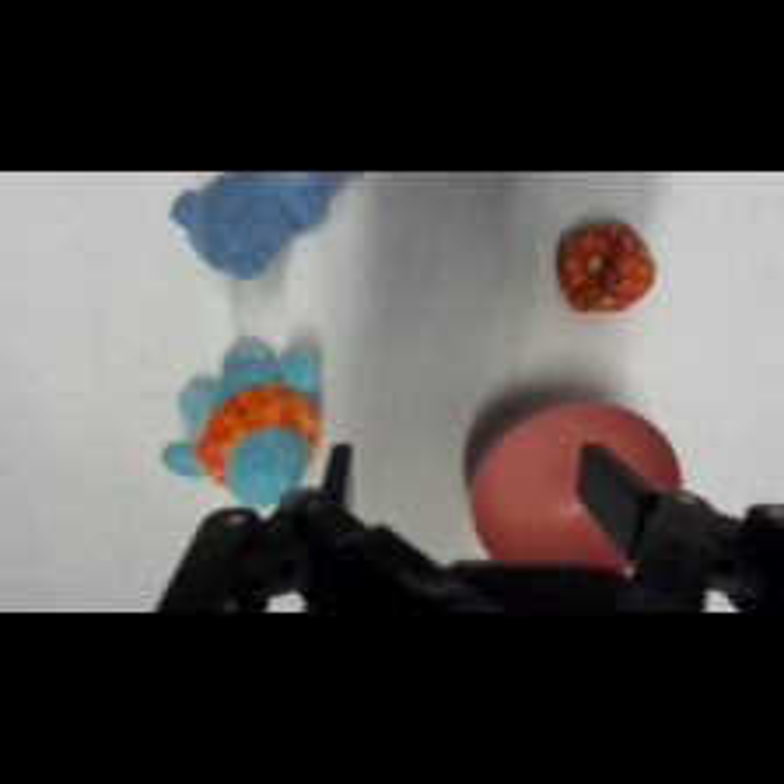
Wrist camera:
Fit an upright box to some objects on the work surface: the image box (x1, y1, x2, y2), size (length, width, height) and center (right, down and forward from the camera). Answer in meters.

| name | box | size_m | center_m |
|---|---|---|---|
| blue orange turtle plush | [161, 340, 322, 508] | [0.133, 0.114, 0.095] | [-0.129, 0.022, 0.356] |

